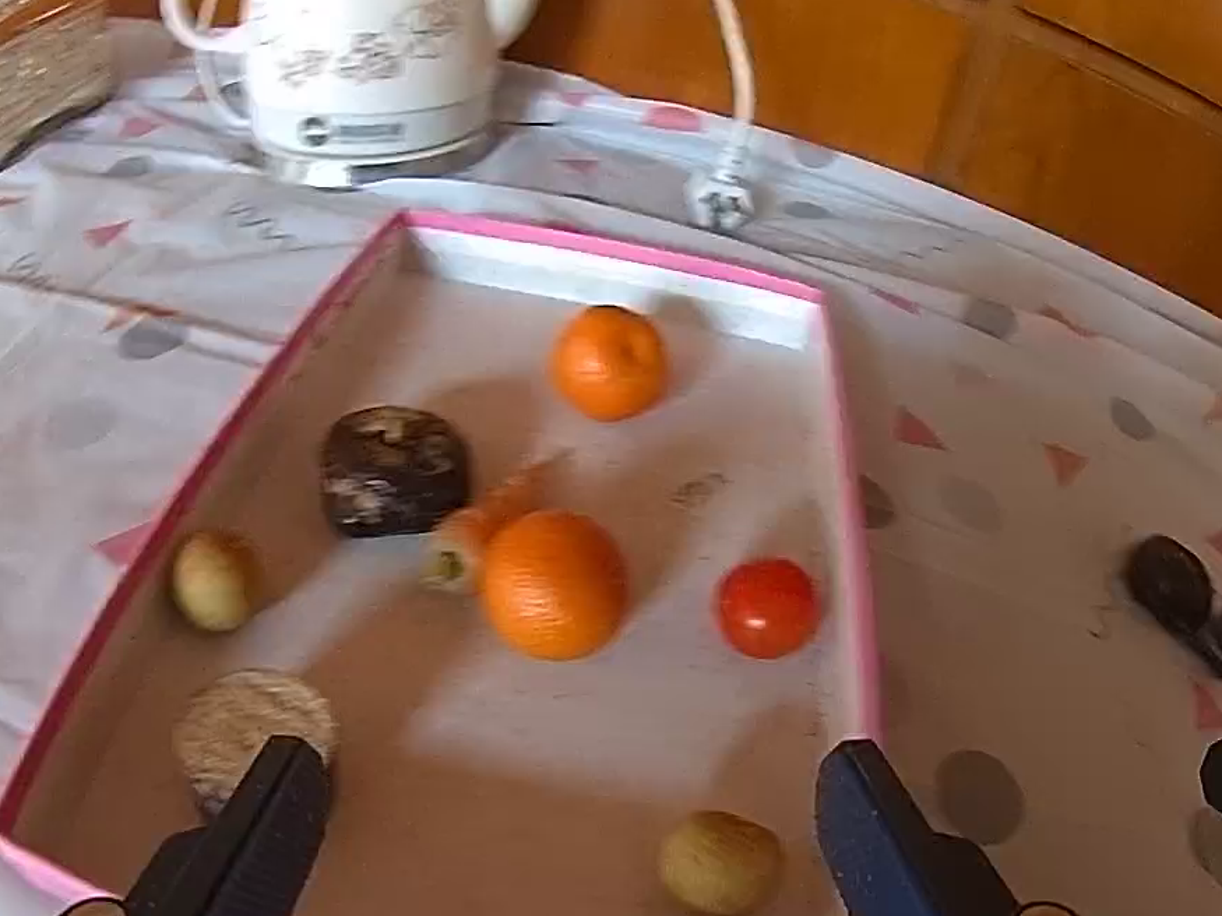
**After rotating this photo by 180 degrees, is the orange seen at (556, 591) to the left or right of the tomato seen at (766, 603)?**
Right

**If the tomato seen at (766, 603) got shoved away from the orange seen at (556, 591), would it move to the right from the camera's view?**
Yes

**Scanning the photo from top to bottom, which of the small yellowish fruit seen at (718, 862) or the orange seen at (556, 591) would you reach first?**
The orange

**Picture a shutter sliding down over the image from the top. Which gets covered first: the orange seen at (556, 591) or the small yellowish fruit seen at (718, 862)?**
The orange

